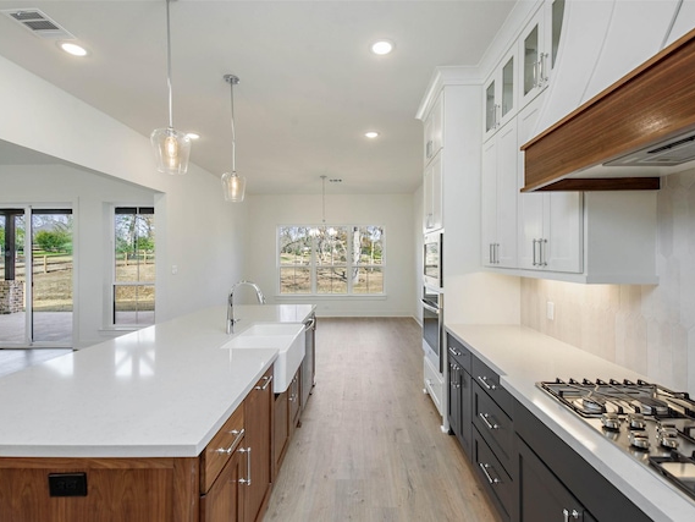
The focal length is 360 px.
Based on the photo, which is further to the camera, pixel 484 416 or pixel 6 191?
pixel 6 191

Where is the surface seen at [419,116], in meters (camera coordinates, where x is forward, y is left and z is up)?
(3.64, -0.73, 1.46)

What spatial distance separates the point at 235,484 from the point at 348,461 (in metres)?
1.36

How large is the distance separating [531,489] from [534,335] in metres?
1.26

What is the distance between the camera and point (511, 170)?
233 cm

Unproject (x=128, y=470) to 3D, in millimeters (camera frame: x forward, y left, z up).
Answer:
(1112, 657, -628)

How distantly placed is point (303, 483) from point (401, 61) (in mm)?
3035

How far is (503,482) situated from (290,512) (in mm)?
1200

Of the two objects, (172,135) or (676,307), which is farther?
(172,135)

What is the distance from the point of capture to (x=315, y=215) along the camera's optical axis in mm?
8627

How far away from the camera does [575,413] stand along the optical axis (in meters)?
1.24

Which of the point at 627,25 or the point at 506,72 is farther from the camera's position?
the point at 506,72

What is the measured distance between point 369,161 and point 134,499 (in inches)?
202

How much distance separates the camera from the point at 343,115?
3.75 metres

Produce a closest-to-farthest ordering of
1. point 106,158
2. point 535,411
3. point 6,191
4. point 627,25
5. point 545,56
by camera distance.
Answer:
point 627,25 < point 535,411 < point 545,56 < point 106,158 < point 6,191

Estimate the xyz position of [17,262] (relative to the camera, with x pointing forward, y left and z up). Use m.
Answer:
(5.94, 5.25, -0.02)

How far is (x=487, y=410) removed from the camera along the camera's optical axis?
1.98 metres

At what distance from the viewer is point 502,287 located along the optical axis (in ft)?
9.45

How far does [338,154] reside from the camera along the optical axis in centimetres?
523

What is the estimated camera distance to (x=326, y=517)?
2049 millimetres

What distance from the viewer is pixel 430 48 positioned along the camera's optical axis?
2.54 m

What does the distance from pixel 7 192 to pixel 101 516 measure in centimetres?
679

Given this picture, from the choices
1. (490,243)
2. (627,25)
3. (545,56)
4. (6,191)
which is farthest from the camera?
(6,191)
